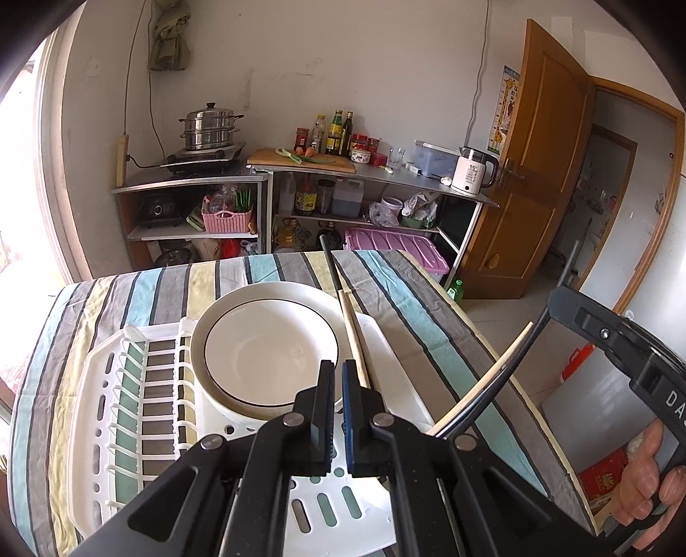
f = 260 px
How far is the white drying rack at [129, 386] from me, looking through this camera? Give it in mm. 213mm or so.
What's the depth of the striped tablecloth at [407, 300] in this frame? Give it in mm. Looks like 420mm.
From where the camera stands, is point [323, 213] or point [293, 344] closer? I'd say point [293, 344].
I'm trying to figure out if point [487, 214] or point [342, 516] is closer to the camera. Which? Point [342, 516], it seems.
